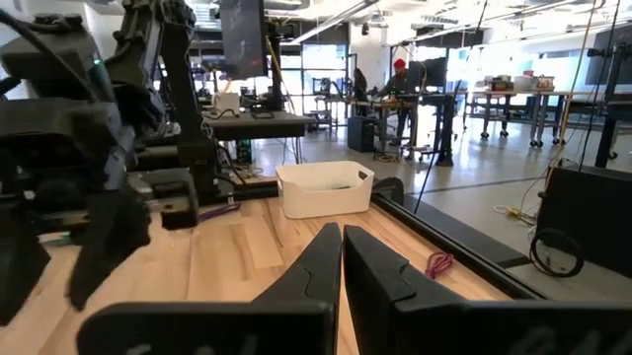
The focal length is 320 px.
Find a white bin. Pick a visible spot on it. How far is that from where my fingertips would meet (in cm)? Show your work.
Where the fingertips would meet: at (345, 234), depth ≈ 10.9 cm
White bin: at (328, 195), depth ≈ 64.3 cm
Forward = object depth − fingertip depth = 64.3 − 10.9 = 53.4 cm
Right of the fingertips ≈ 1.8 cm
Down from the fingertips ≈ 1.4 cm
Distance = √(forward² + right² + down²) = √(53.4² + 1.8² + 1.4²) = 53.4 cm
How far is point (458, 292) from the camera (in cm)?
41.8
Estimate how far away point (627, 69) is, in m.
2.35
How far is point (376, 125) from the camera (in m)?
4.85
